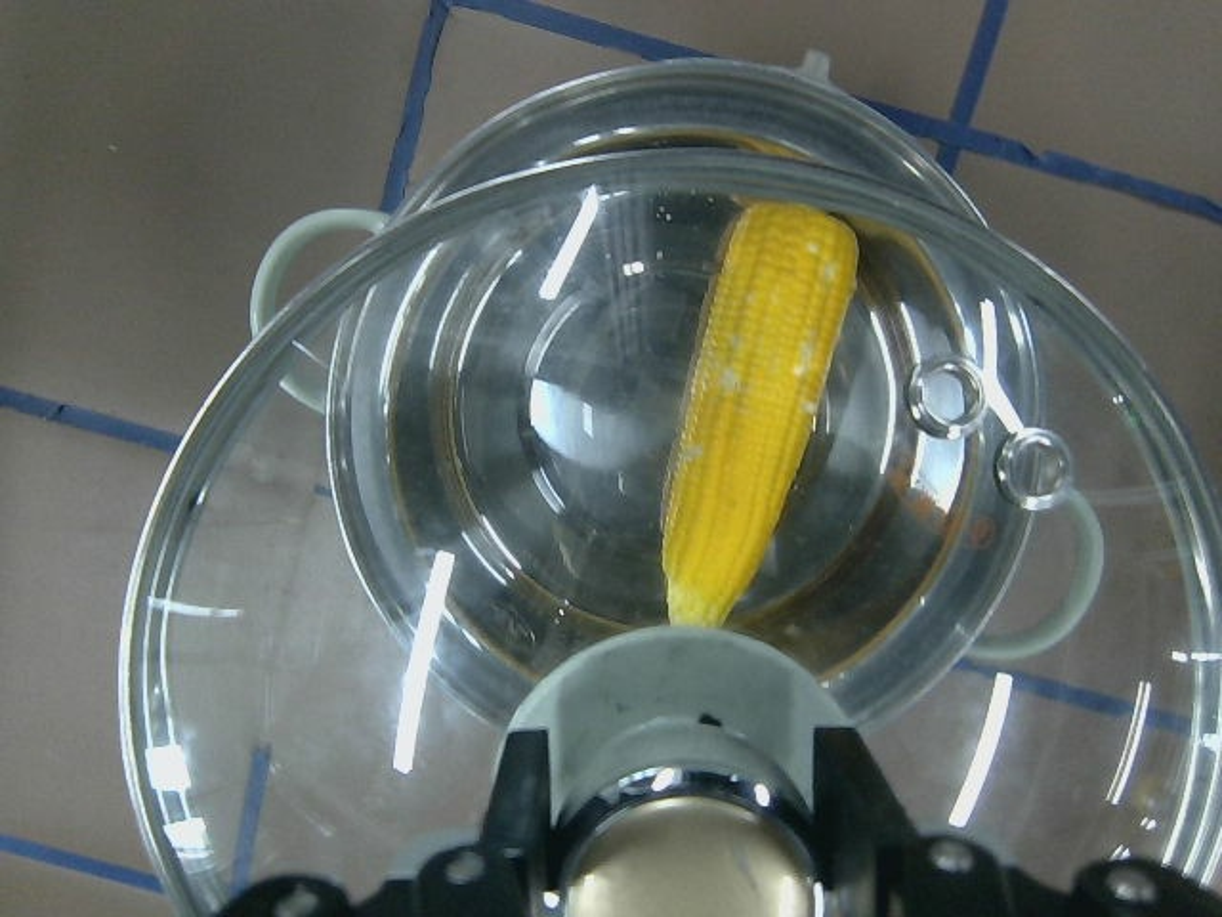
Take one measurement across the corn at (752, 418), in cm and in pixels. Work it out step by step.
True span ≈ 4.8 cm
Edge pixels: (686, 399), (809, 435)
Span in the image = √((809 − 686)² + (435 − 399)²) = 128 px
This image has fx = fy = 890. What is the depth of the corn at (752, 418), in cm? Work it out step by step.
Depth = focal length × true span ÷ span in the image = 890 × 4.8 ÷ 128 = 33.4 cm
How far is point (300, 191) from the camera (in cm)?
41.9
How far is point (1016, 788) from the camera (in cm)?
41.6
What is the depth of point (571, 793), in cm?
14.5
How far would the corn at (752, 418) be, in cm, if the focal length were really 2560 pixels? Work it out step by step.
Depth = focal length × true span ÷ span in the image = 2560 × 4.8 ÷ 128 = 96.0 cm
